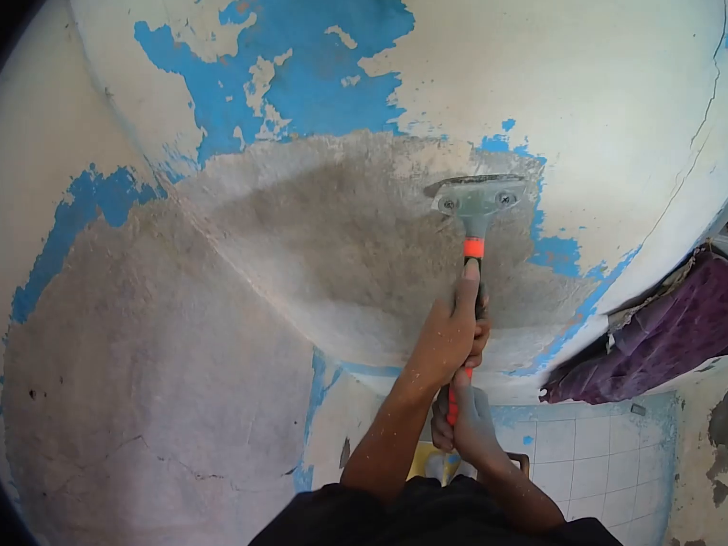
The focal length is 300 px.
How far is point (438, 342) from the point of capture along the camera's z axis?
0.27 m

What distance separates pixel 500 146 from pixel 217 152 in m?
0.34

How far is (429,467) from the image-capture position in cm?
119.1

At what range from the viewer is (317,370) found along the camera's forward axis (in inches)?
40.71

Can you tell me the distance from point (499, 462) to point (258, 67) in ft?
1.66

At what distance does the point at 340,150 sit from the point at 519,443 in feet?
6.53

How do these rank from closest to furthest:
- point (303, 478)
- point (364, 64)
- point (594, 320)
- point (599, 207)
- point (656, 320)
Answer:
point (364, 64) → point (599, 207) → point (656, 320) → point (594, 320) → point (303, 478)

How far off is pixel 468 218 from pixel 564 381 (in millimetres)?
761

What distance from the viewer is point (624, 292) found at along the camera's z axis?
0.40m

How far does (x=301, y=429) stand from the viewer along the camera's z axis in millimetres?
891

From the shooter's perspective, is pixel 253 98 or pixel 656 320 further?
pixel 656 320

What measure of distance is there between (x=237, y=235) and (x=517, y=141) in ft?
1.53

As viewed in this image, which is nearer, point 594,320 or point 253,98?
point 253,98

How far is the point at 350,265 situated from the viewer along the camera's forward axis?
511mm

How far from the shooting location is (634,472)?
41.66 inches

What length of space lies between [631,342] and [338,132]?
61.3 cm

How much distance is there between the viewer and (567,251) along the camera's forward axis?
1.145 ft

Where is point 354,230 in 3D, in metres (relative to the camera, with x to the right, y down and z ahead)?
(-0.015, -0.062, 0.424)

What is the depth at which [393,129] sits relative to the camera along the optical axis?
268 millimetres

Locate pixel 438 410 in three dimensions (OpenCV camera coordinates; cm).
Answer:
(8.3, 16.0, 30.8)

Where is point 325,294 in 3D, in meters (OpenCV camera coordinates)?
(-0.083, 0.047, 0.639)

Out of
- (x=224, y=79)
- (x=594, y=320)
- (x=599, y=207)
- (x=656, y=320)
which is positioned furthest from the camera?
(x=594, y=320)

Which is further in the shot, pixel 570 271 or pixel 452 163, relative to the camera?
pixel 570 271
